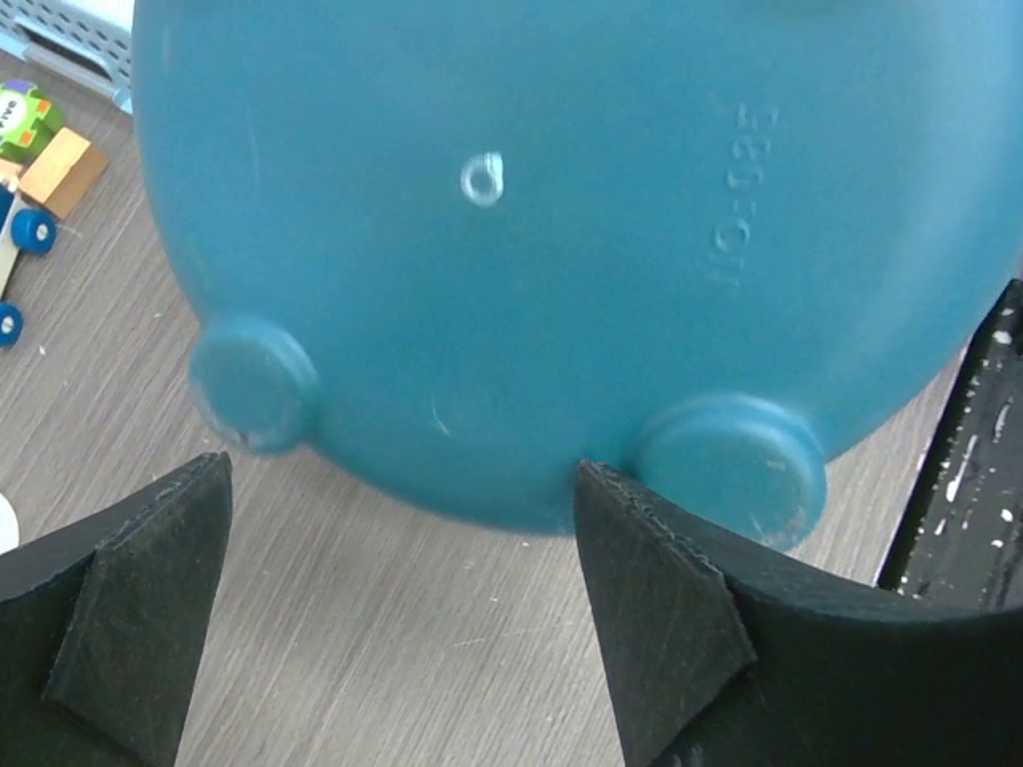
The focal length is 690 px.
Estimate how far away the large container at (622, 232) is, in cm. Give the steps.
Real size ≈ 17.9 cm
Edge pixels: (176, 274), (1011, 274)
Apparent size = 1011 − 176 = 835 px
Depth = focal length × real size / apparent size = 690 × 17.9 / 835 = 14.8 cm
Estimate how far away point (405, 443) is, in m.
0.162
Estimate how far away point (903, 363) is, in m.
0.140
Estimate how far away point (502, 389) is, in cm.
15.4
